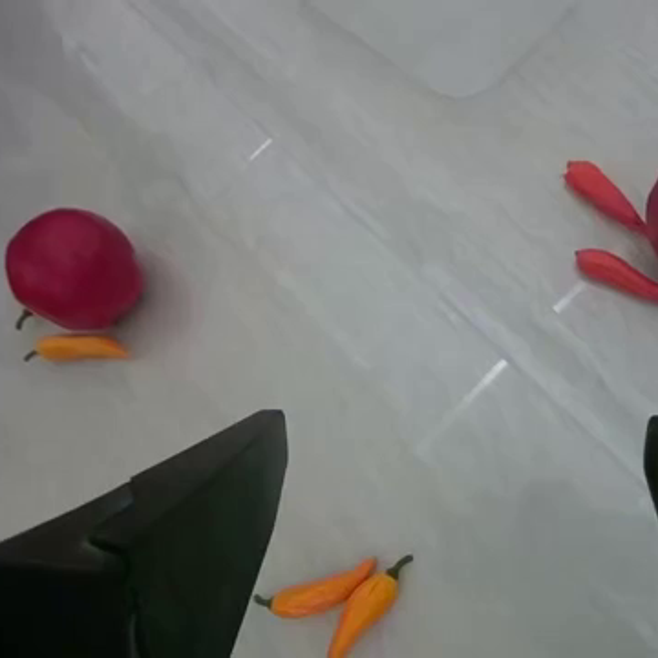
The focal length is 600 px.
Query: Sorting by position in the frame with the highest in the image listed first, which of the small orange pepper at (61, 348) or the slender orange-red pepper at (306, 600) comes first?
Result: the small orange pepper
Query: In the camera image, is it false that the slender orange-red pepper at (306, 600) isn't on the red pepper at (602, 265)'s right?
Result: no
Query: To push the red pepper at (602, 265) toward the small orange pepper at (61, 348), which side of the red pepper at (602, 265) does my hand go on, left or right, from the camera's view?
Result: right
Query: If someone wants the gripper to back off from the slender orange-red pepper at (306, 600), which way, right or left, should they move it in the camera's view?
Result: right
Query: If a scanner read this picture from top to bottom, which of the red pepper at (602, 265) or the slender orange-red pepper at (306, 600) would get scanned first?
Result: the red pepper
